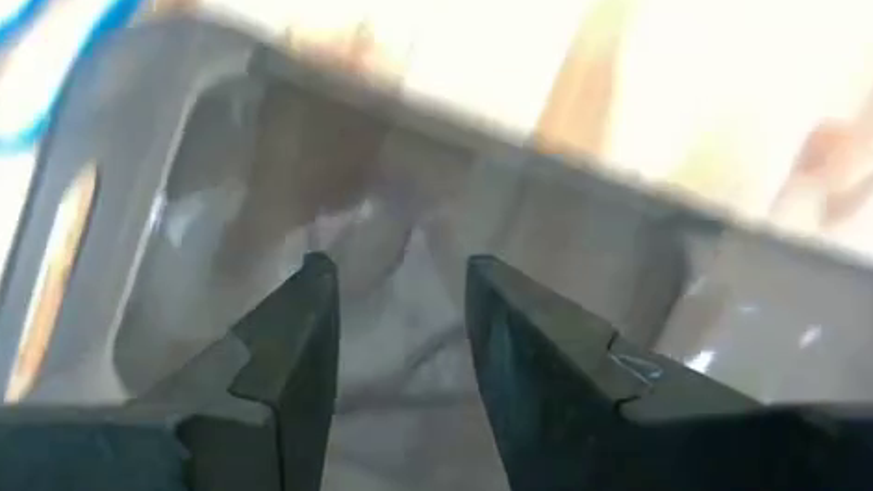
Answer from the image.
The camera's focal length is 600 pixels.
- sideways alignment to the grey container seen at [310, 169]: 2.3 cm left
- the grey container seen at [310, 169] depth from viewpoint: 19.2 cm
